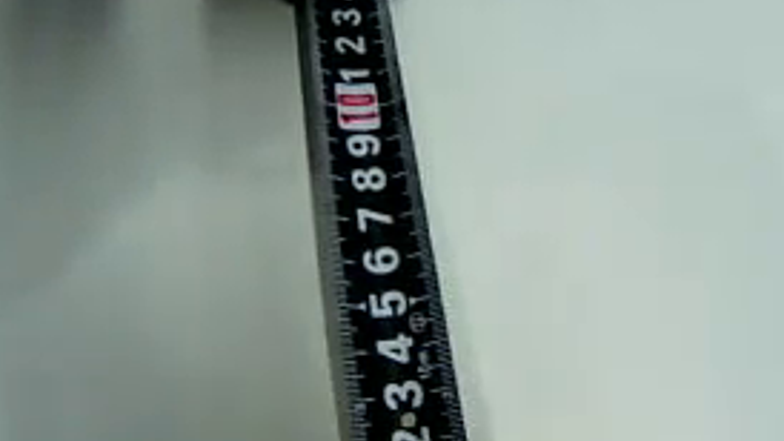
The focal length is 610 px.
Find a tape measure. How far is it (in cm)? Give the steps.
Location: (387, 322)
Opposite edges: (321, 268), (432, 250)
Size in the image = √((432 − 321)² + (268 − 250)²) = 112 px
Actual size ≈ 2.3 cm
Depth = focal length × actual size ÷ size in the image = 610 × 2.3 ÷ 112 = 12.5 cm
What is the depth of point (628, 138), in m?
0.154
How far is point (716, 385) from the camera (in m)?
0.130
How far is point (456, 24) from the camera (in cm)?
16.9
